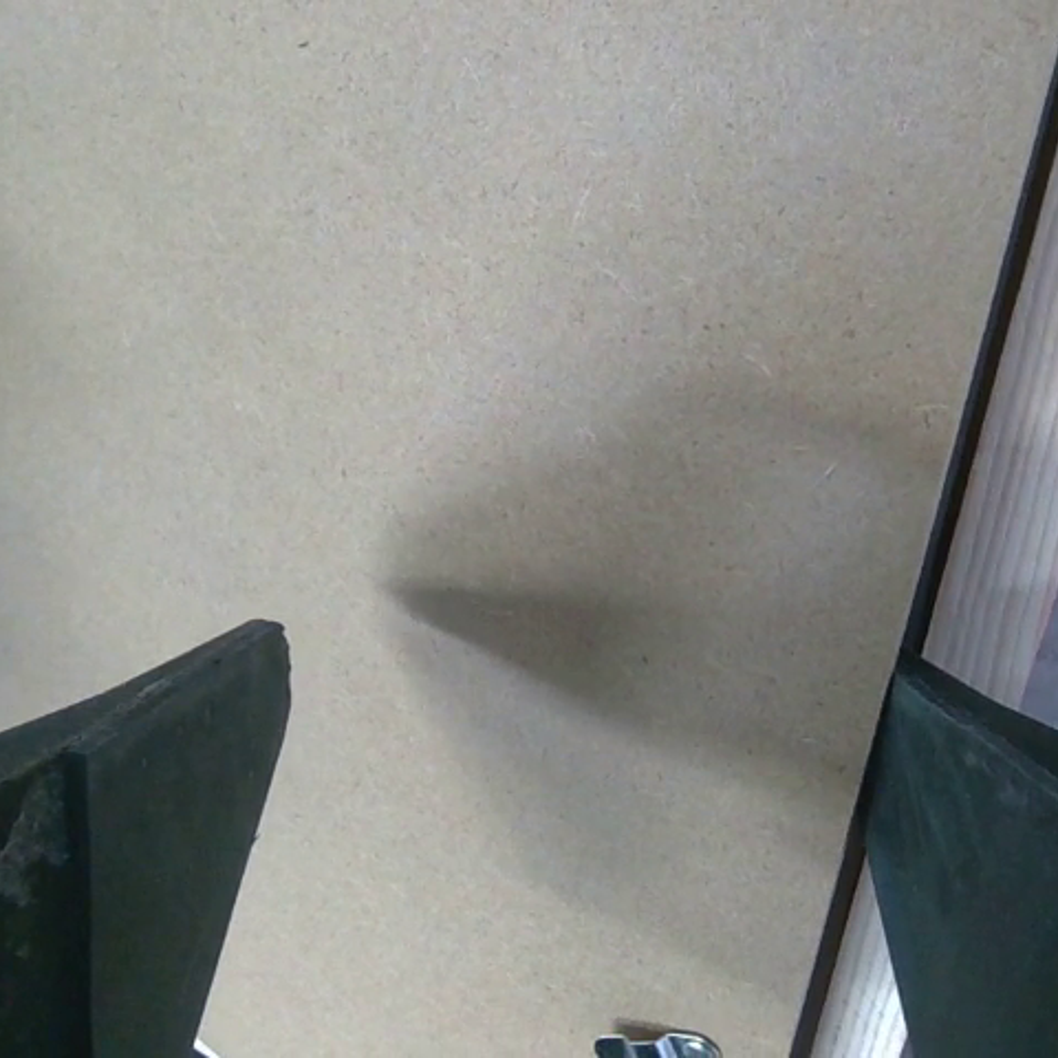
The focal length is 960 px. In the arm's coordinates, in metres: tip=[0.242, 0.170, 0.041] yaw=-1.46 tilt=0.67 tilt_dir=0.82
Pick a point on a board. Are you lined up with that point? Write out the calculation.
Board: pixel (415, 331)
Spot straight below the gripper: (584, 622)
Gap right in the image ~ -0.031 m
Gap up in the image ~ 0.045 m
Image right, in the arm's axes = (cos(yaw), sin(yaw)) = (cos(-1.46), sin(-1.46)) = (0.111, -0.994)
Image up, in the arm's axes = (-sin(yaw), cos(yaw)) = (0.994, 0.111)
Move = gap right * image right + gap up * image up = -0.031 * (0.111, -0.994) + 0.045 * (0.994, 0.111) = (0.041, 0.036) m
New position = tip + move = (0.242, 0.170) + (0.041, 0.036) = (0.283, 0.206) m
Distance to move = sqrt(0.041**2 + 0.036**2) = 0.055 m
Lined up (within 0.02 m)? 0.055 >= 0.02, so no
